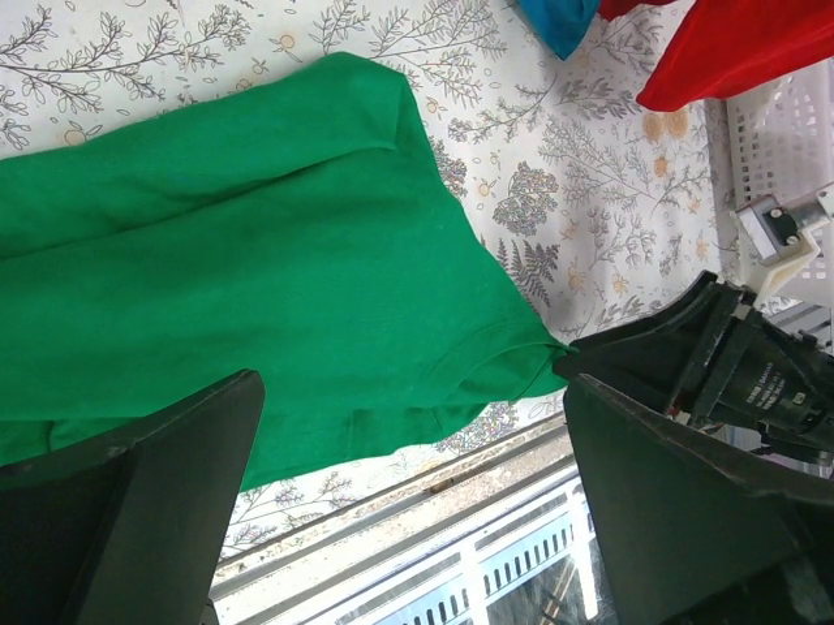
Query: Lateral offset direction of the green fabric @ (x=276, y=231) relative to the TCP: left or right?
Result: left
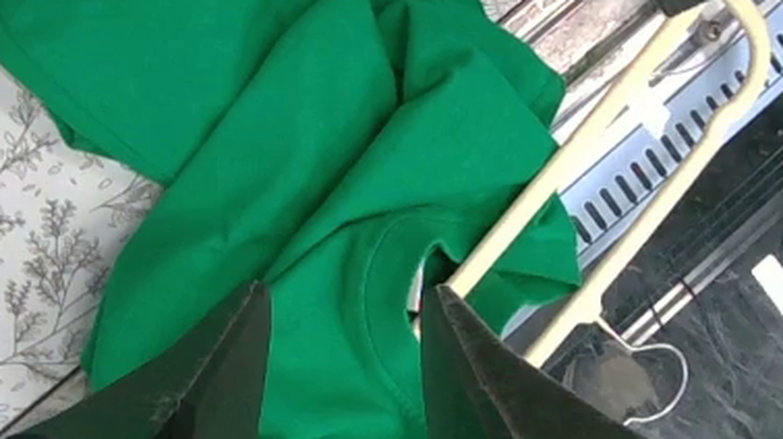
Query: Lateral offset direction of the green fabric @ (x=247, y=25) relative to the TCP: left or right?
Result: left
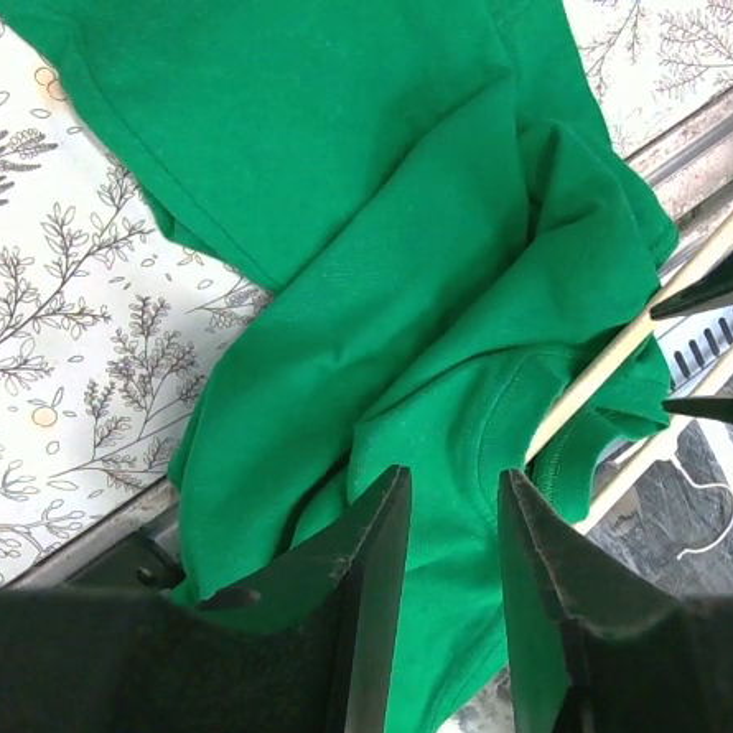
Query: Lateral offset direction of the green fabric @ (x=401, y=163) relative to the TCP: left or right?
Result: left
